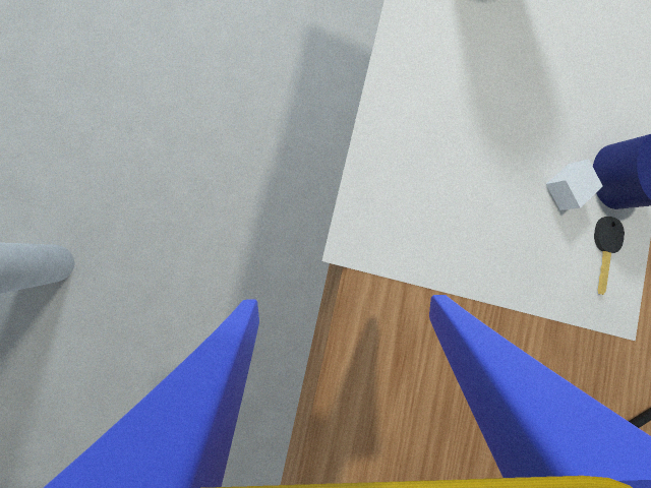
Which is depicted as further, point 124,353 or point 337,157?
point 337,157

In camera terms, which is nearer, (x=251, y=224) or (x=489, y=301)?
(x=489, y=301)

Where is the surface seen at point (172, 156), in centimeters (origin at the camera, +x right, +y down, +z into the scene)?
(-40.1, -23.1, 93.6)

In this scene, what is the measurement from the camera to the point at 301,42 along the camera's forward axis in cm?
105.4

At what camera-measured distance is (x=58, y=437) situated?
2.777 ft

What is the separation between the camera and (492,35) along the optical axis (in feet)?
0.808

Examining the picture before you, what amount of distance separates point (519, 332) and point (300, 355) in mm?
854

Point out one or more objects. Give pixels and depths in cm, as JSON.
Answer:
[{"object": "key", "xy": [608, 245], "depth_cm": 27.3}, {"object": "block", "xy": [574, 185], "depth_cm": 24.7}, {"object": "cylinder", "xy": [625, 173], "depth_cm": 25.3}]

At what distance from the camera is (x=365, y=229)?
0.699ft

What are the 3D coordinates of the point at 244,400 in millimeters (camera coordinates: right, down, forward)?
(-223, 430, 984)

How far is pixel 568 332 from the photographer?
0.264 meters

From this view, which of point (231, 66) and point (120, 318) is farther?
point (231, 66)

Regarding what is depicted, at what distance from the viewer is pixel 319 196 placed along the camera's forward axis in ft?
3.488

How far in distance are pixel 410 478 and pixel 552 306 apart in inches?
6.10

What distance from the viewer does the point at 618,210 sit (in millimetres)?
283

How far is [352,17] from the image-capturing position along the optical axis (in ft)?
3.632

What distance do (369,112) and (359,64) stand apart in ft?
3.346

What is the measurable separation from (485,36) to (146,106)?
2.980ft
